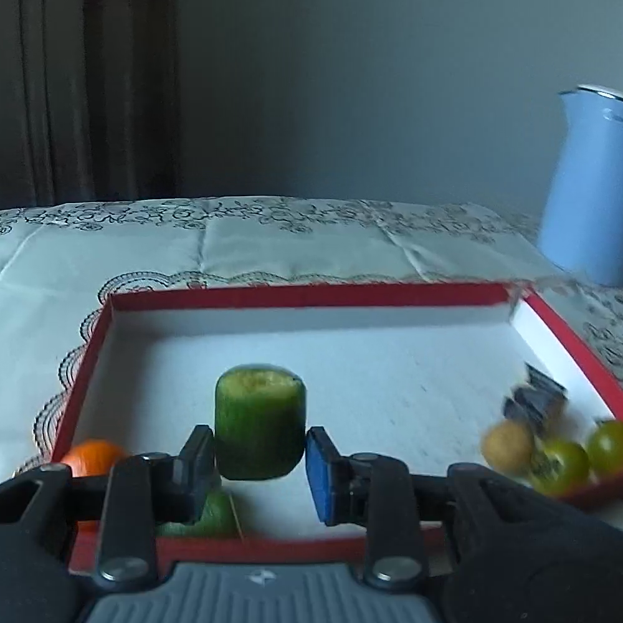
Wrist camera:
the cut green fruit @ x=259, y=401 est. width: 3 cm
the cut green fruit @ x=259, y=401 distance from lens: 13 cm
